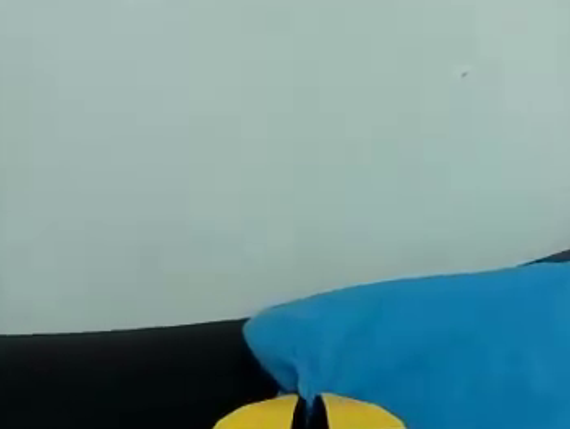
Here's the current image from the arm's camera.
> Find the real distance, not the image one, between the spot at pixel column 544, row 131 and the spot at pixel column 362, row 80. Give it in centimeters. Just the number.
22.0
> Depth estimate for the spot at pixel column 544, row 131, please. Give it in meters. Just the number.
0.274
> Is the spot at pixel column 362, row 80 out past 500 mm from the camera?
No.
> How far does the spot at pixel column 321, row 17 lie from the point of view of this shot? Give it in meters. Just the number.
0.203
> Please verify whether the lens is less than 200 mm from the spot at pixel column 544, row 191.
No.
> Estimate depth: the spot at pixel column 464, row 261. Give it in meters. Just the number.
0.269
